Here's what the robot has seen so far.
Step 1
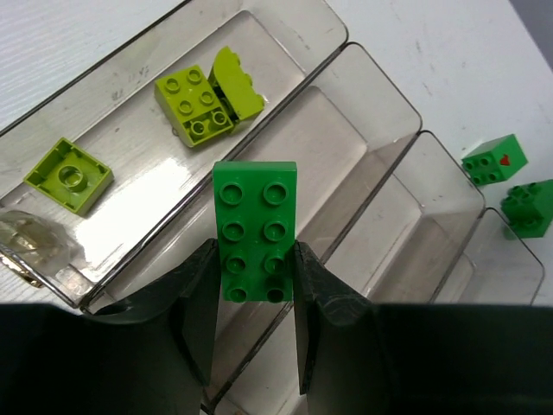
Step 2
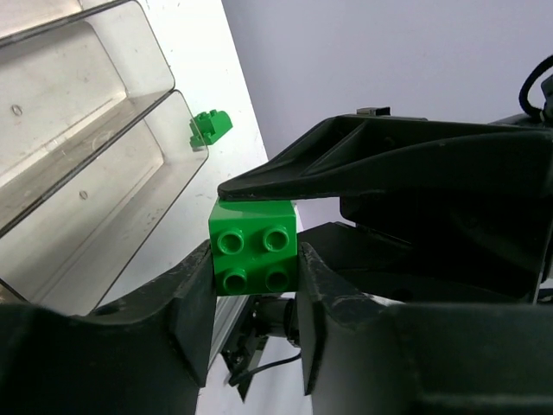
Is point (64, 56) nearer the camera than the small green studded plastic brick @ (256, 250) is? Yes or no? no
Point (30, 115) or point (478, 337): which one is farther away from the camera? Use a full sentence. Of point (30, 115) and point (478, 337), the one sitting further away is point (30, 115).
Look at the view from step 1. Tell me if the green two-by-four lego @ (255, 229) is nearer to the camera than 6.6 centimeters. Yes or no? no
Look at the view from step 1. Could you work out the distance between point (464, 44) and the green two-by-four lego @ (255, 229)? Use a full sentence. The real-world distance between point (464, 44) and the green two-by-four lego @ (255, 229) is approximately 35.2 centimeters.
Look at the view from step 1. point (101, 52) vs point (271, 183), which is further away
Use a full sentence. Seen from the camera, of point (101, 52) and point (271, 183) the further one is point (101, 52).
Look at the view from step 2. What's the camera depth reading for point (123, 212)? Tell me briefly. The distance between the lens and point (123, 212) is 33.4 centimeters.
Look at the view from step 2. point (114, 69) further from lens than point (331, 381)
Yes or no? yes
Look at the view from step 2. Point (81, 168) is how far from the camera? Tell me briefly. Judging by eye, point (81, 168) is 22.9 centimeters from the camera.
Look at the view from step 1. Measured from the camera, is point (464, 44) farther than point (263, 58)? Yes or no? yes
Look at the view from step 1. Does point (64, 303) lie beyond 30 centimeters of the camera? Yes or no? no
